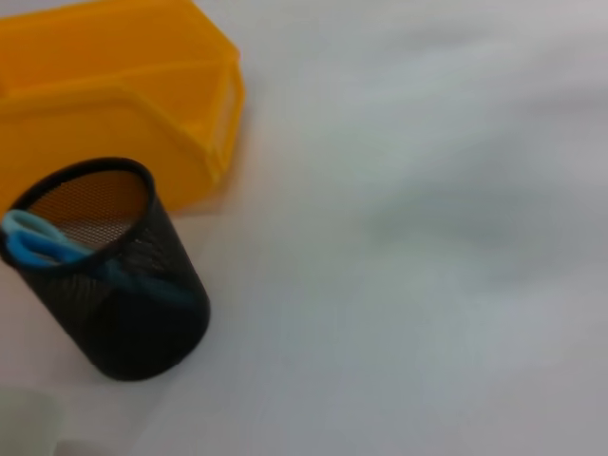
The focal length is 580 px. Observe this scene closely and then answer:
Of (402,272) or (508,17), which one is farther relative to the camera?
(508,17)

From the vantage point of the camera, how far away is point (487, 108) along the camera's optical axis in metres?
0.451

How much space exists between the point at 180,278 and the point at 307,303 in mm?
78

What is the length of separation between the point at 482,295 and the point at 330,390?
4.00 inches

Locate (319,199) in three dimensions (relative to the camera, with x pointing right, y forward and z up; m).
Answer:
(0.016, 0.413, 0.023)

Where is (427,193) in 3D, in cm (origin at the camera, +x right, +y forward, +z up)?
(8.9, 39.6, 2.6)

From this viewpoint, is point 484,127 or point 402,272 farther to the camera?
point 484,127

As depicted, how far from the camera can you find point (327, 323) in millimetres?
334

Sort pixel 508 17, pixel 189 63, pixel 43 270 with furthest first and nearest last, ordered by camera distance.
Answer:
pixel 508 17 > pixel 189 63 > pixel 43 270

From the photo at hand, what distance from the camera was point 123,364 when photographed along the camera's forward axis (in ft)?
1.054

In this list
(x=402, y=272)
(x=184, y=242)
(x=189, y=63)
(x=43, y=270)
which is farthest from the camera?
(x=189, y=63)

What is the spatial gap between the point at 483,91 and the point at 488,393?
0.271 metres

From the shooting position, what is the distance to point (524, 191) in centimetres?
37.9

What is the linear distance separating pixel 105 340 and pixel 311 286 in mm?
122

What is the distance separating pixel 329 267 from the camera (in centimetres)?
36.5

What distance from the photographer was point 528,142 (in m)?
0.414

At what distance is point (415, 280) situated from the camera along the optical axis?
0.344 m

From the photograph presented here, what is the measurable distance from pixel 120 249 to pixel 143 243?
1.3 centimetres

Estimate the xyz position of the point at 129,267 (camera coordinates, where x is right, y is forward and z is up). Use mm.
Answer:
(-81, 281, -18)

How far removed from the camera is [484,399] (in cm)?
28.5

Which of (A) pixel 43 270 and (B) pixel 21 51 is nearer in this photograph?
(A) pixel 43 270

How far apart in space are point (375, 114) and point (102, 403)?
297 millimetres

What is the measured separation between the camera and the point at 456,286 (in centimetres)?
33.6
